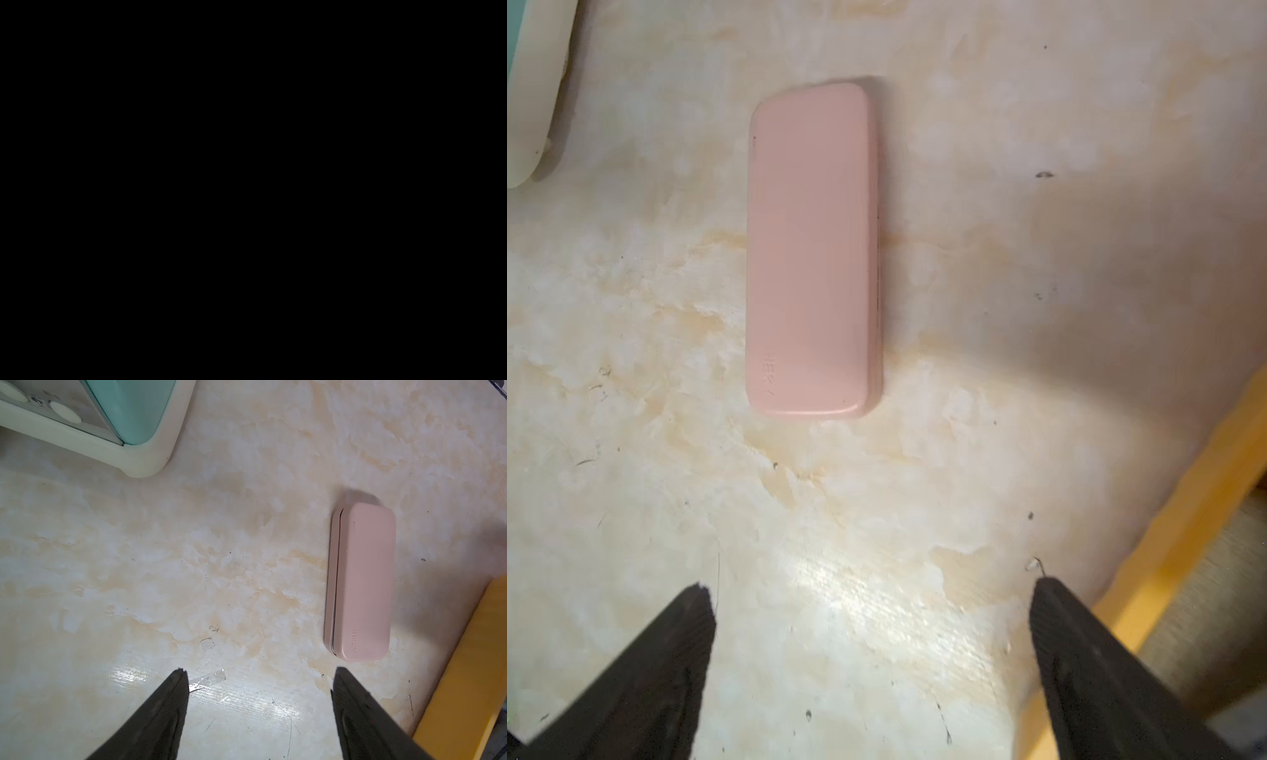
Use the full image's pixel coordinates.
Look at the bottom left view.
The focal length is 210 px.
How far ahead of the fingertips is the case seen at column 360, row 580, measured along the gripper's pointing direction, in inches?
5 in
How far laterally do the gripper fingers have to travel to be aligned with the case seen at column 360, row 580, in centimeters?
right by 11 cm
